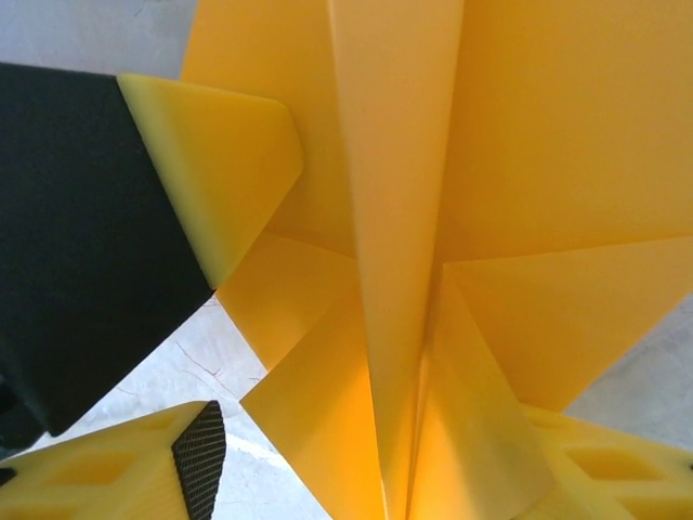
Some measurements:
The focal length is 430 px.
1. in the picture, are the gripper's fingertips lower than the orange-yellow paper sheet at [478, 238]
yes
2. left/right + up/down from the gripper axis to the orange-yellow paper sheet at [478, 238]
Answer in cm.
right 2.8 and up 3.7
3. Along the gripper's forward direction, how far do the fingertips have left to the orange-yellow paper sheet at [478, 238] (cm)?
1.6
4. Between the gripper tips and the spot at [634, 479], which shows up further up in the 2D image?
the gripper tips
